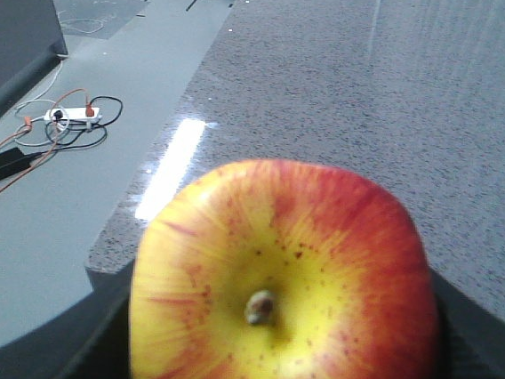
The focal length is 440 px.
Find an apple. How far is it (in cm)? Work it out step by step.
Position in the image: (281, 278)
Edge pixels: (132, 280), (429, 280)
Apparent size = 429 - 132 = 297 px
True size ≈ 5.8 cm
Depth = focal length * true size / apparent size = 440 * 5.8 / 297 = 8.6 cm
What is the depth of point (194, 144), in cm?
44.3
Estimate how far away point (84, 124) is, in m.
1.928
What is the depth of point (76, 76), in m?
2.248
